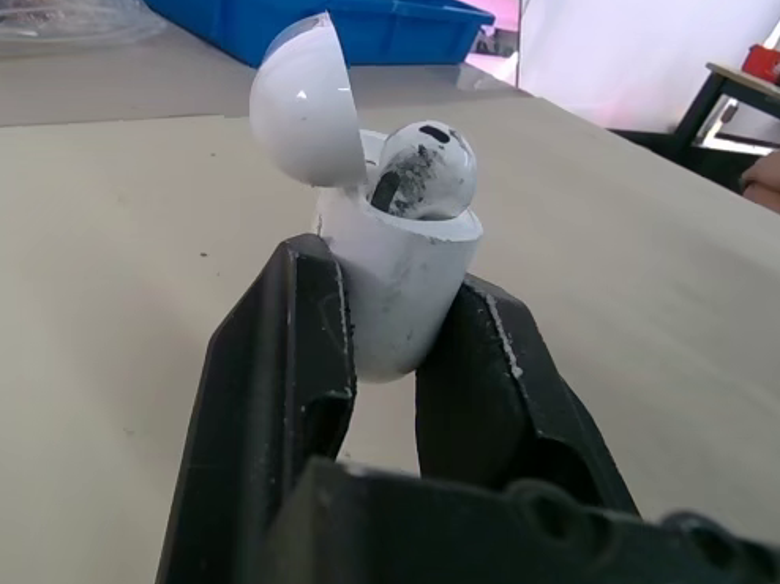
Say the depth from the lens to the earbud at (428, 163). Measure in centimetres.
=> 7.9 cm
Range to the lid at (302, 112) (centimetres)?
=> 7.5 cm
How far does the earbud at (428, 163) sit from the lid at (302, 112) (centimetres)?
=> 1.7 cm
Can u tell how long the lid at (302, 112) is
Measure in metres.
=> 0.021 m
